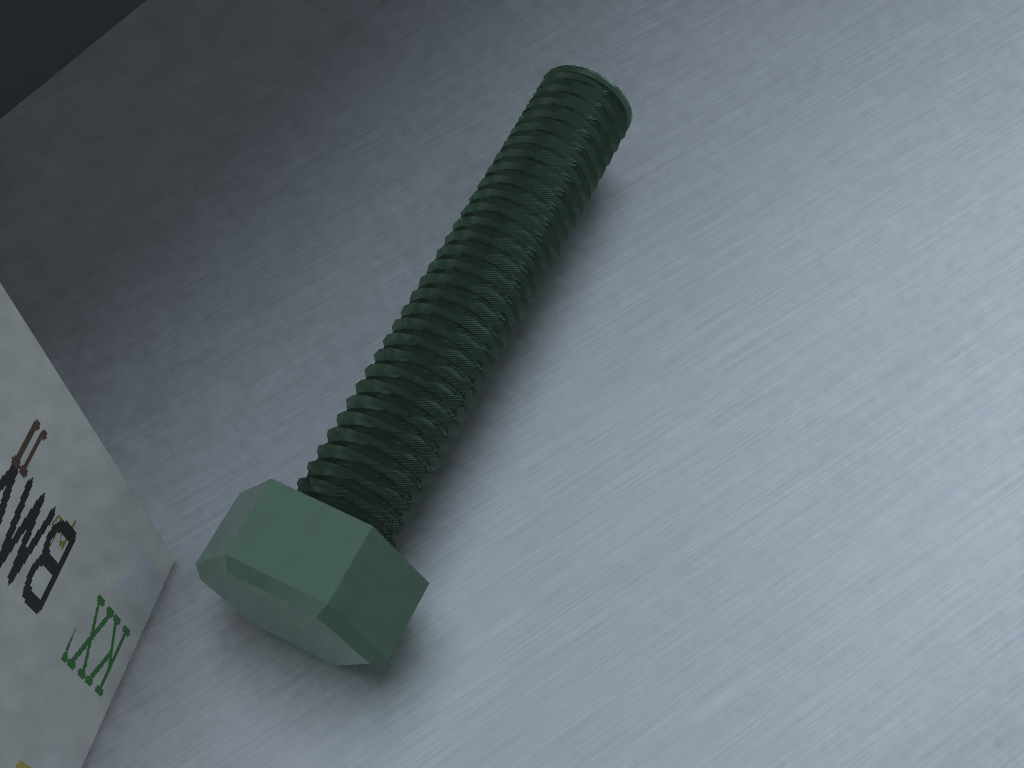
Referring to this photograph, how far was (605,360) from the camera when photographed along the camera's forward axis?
26.0cm

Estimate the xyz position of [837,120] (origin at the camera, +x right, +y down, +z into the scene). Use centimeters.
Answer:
(6.8, -5.5, 28.6)

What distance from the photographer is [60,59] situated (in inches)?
11.39

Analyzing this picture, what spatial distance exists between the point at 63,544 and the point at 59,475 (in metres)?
0.01

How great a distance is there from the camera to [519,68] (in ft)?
0.96

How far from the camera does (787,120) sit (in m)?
0.29

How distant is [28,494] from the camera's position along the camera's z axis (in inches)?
7.06

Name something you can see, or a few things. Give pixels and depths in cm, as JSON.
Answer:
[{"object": "bolt", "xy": [416, 394], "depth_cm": 23.0}]

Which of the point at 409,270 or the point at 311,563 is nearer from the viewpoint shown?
the point at 311,563

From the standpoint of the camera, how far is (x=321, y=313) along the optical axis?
0.26m

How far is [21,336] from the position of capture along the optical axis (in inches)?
6.53

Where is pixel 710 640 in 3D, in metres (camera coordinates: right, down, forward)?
(0.034, 0.044, 0.235)

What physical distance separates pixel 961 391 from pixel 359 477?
0.378 feet

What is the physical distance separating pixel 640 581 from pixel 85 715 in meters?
0.10

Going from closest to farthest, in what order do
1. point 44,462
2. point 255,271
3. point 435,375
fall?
point 44,462
point 435,375
point 255,271

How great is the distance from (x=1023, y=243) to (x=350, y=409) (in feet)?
0.46

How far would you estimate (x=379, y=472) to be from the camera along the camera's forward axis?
0.736ft

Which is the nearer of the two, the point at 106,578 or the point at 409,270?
the point at 106,578
